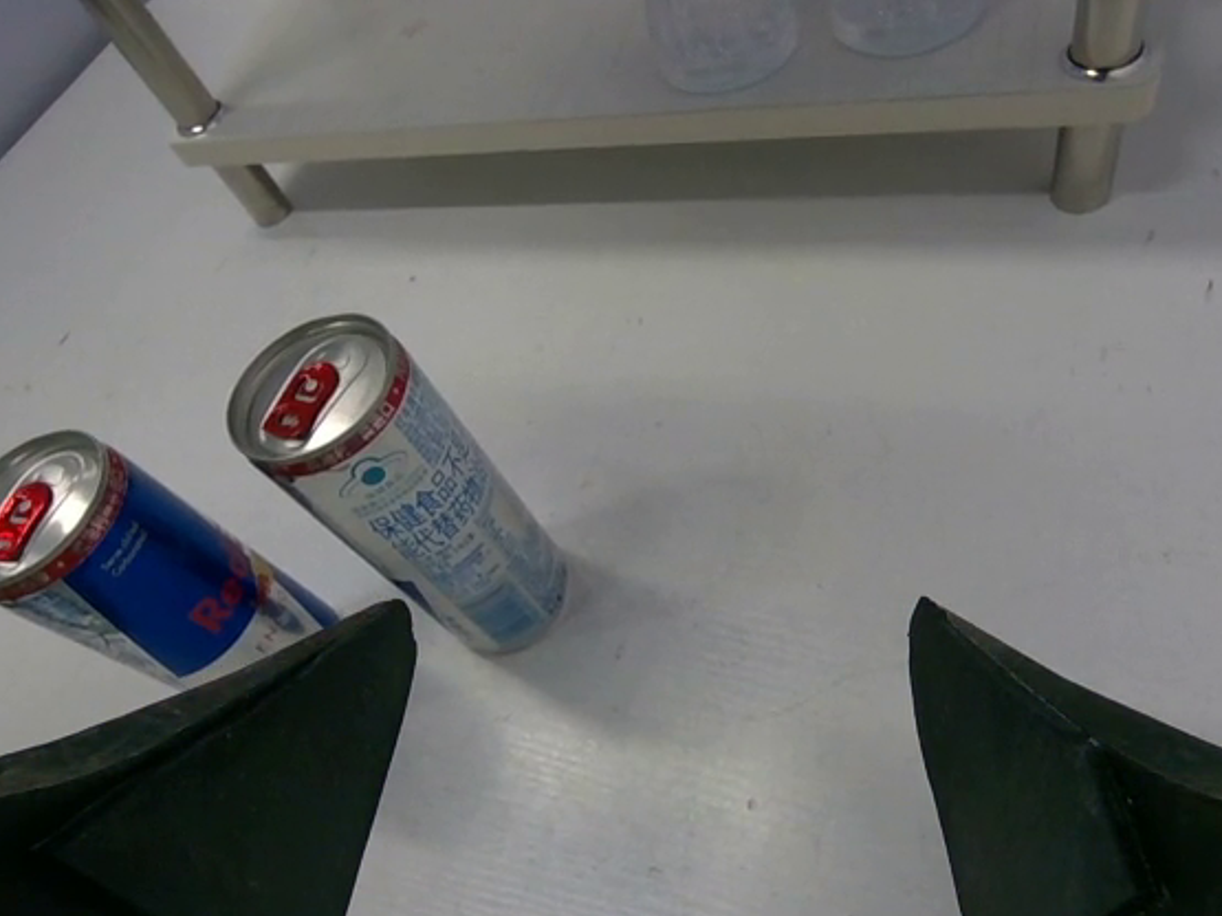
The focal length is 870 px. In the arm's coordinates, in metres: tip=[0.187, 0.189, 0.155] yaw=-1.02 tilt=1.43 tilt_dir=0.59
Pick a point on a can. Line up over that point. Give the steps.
Can: pixel (80, 544)
Where the gripper would land: (803, 821)
Gap right in the image ~ -0.171 m
Gap up in the image ~ 0.051 m
Image right, in the arm's axes = (cos(yaw), sin(yaw)) = (cos(-1.02), sin(-1.02)) = (0.523, -0.852)
Image up, in the arm's axes = (-sin(yaw), cos(yaw)) = (0.852, 0.523)
Move = gap right * image right + gap up * image up = -0.171 * (0.523, -0.852) + 0.051 * (0.852, 0.523) = (-0.046, 0.172) m
Target = tip + move = (0.187, 0.189) + (-0.046, 0.172) = (0.141, 0.361) m
Distance to move = sqrt((-0.046)**2 + 0.172**2) = 0.178 m
Lined up to begin with (within 0.02 m)? 0.178 >= 0.02, so no
